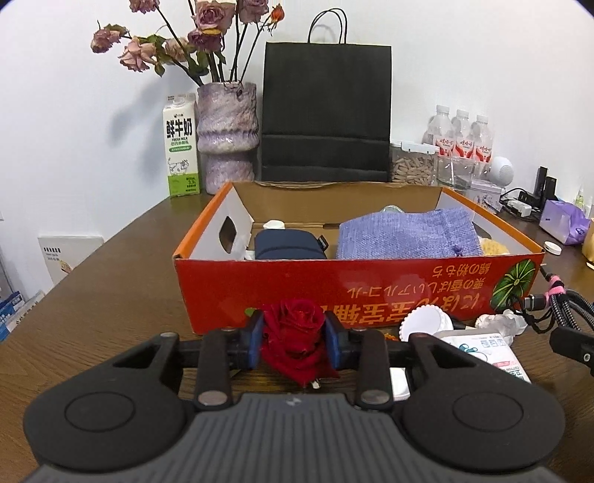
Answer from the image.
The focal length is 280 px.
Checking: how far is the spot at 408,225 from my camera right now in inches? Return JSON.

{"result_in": 10.2}

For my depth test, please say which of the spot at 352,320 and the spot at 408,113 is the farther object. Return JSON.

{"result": "spot at 408,113"}

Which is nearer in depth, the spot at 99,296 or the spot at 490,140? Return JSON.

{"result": "spot at 99,296"}

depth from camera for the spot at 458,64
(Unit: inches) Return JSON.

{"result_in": 19.5}

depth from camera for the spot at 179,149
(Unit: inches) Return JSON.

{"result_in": 21.4}

